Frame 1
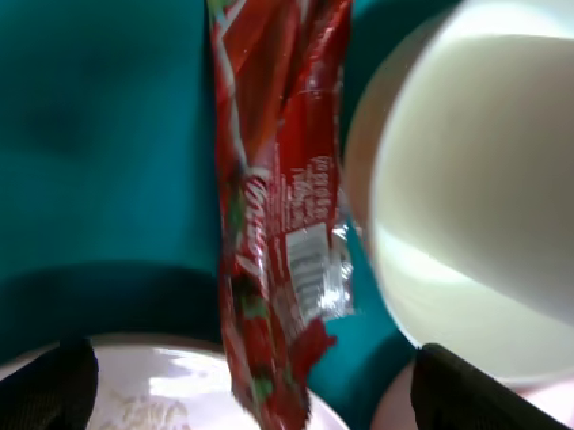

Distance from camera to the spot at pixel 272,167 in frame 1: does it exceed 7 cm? Yes
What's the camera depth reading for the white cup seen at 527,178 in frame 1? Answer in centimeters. 8.9
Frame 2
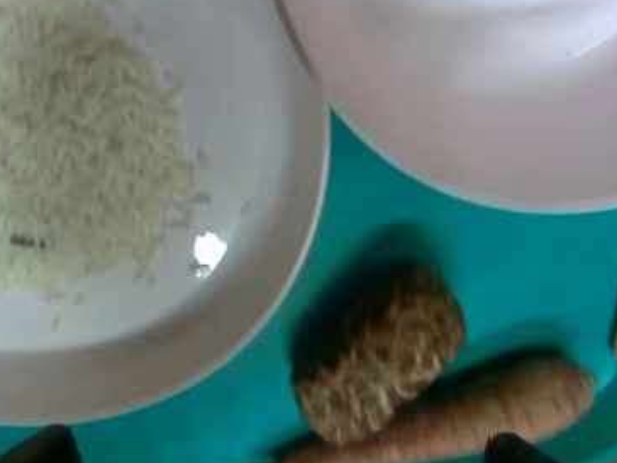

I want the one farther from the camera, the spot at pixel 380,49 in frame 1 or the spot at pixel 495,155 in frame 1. spot at pixel 380,49 in frame 1
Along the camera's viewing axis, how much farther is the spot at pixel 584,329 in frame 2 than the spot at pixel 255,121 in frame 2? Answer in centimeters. 4.7
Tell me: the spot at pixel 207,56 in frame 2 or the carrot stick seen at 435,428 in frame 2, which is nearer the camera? spot at pixel 207,56 in frame 2
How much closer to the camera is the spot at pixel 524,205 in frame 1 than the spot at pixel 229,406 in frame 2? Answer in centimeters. 11.2
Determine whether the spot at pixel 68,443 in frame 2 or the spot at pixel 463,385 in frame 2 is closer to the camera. spot at pixel 68,443 in frame 2
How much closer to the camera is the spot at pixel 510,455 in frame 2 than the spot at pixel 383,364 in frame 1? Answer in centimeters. 9.5
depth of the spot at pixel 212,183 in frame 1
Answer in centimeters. 14.0
